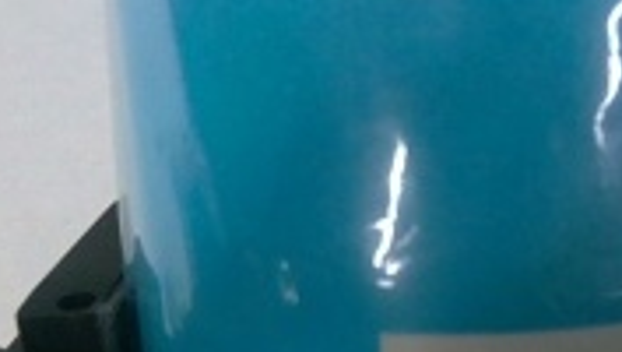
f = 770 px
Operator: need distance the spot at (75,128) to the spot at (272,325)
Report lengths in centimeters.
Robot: They're about 6.9 centimeters apart.
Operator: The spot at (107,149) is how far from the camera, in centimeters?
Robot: Approximately 11.6 centimeters.
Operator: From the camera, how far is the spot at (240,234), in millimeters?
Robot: Around 57 millimeters.
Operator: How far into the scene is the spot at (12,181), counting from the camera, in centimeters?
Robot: Close to 11.6 centimeters.
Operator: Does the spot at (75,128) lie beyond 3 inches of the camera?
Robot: Yes
